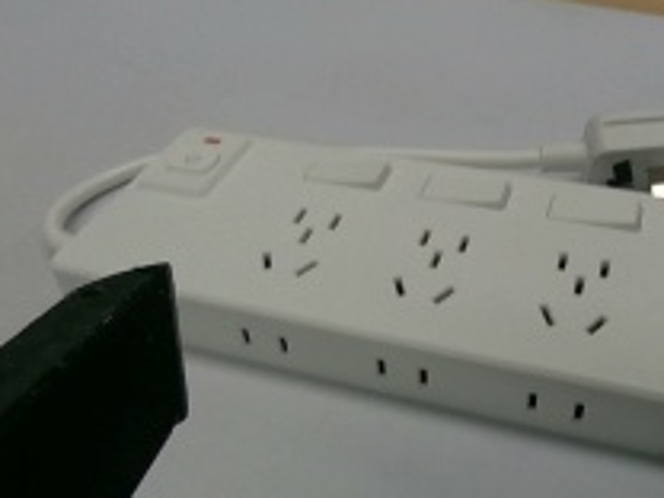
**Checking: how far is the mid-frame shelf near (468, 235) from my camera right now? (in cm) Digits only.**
Mid-frame shelf not visible.

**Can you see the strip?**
Yes.

